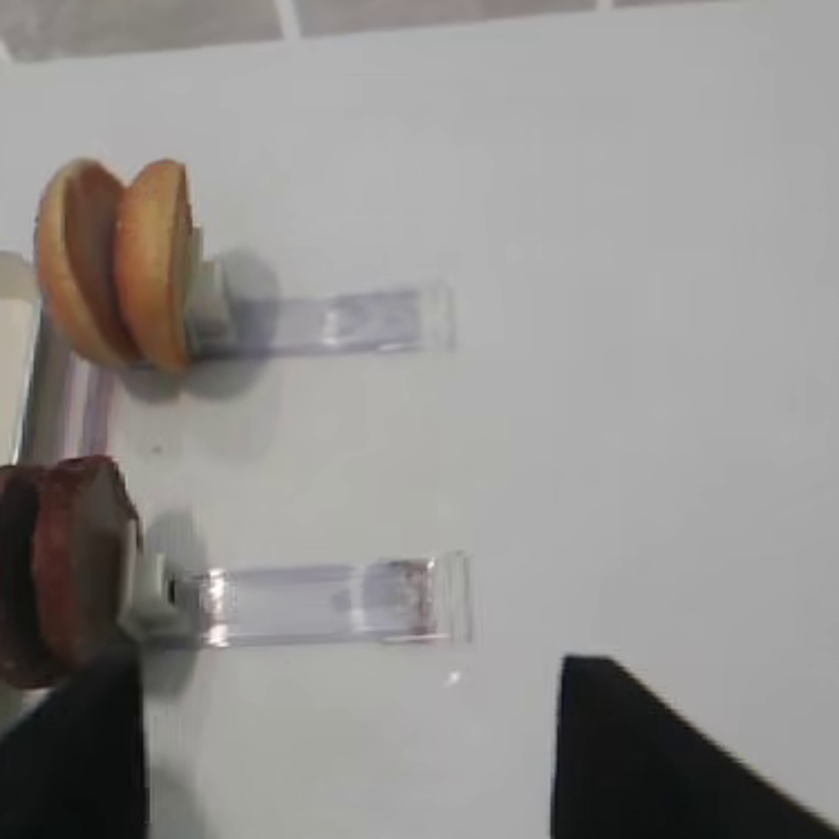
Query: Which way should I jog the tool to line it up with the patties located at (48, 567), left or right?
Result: left
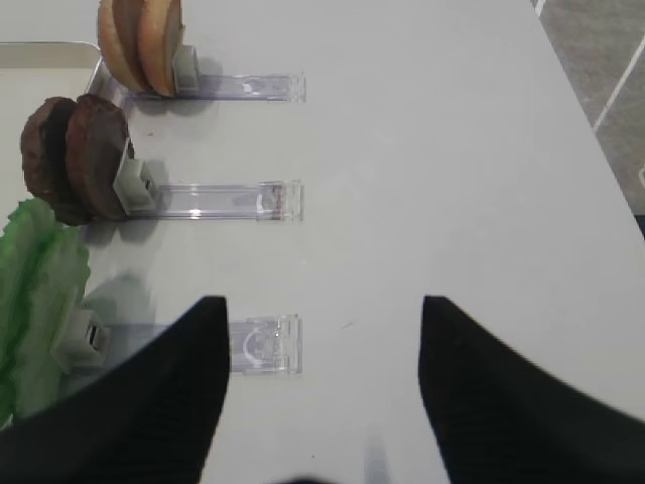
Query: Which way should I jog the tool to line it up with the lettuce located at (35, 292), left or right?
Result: left
